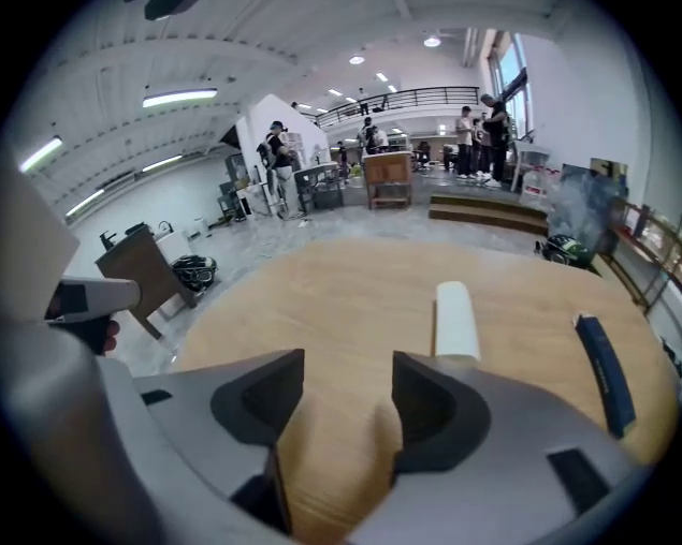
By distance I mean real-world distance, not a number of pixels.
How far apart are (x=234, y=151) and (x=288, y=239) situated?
19.129 ft

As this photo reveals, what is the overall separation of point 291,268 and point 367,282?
0.178 metres

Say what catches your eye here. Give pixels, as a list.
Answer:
- dark blue flat bar [605, 373]

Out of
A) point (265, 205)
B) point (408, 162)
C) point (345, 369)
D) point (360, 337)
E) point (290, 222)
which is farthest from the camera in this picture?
point (265, 205)

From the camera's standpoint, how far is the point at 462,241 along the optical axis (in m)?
1.188

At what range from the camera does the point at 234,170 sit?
13.153ft

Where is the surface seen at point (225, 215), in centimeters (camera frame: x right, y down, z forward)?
(-374.4, -185.9, 448.9)

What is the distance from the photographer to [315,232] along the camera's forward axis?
192.4cm

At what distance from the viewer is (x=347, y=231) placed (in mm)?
1762

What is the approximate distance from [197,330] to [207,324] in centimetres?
2.6

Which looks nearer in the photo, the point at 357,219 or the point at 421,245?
the point at 421,245

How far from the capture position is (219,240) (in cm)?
276.1

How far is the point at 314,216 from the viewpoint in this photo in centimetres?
259.6

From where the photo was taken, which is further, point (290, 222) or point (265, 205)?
point (265, 205)

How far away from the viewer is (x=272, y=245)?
6.045 ft

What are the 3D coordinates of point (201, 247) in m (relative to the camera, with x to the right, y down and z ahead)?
(-2.933, -0.537, 2.813)

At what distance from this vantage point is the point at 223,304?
295 mm

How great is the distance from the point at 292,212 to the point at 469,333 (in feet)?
10.153
